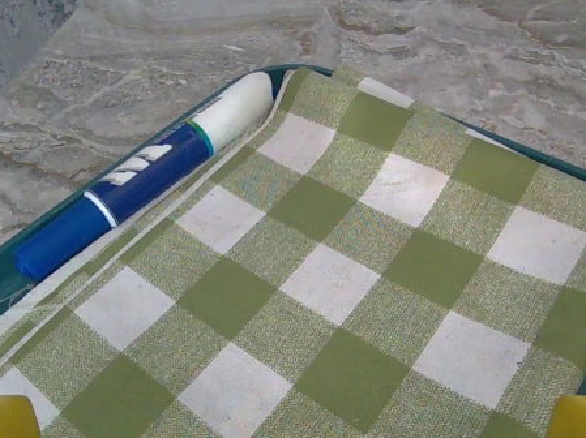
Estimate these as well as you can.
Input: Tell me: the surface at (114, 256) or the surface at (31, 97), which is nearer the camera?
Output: surface at (114, 256)
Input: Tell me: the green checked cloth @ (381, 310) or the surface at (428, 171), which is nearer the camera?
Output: green checked cloth @ (381, 310)
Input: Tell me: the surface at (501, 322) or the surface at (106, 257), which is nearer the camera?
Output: surface at (501, 322)
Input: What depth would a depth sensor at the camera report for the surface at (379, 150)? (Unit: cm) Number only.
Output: 20.3
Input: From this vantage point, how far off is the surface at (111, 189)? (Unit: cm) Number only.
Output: 19.5
